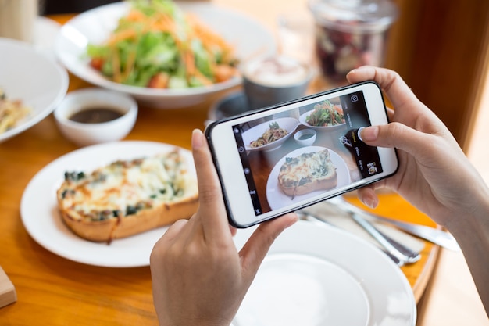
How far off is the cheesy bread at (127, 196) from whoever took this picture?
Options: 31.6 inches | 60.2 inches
31.6 inches
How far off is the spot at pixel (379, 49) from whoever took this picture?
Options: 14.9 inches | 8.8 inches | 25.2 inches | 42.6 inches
42.6 inches
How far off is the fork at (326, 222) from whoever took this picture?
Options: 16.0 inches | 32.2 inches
32.2 inches
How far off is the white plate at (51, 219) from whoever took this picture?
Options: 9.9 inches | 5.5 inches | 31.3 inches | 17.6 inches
31.3 inches
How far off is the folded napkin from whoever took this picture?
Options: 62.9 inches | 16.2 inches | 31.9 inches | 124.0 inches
31.9 inches
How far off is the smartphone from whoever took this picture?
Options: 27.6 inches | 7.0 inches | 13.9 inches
27.6 inches
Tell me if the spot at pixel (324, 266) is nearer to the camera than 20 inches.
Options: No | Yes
No
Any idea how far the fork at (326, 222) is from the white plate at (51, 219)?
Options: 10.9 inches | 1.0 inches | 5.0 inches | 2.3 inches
10.9 inches
